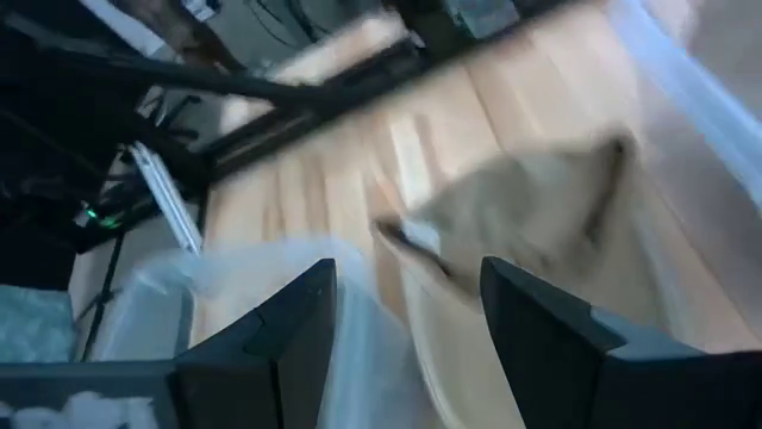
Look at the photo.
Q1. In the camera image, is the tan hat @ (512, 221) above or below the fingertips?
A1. above

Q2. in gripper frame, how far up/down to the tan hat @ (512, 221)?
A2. down by 2.0 in

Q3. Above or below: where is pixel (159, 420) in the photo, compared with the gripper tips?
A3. below

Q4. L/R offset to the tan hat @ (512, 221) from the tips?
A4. right by 3.5 in

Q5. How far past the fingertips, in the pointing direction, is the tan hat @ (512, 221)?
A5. about 6.9 in

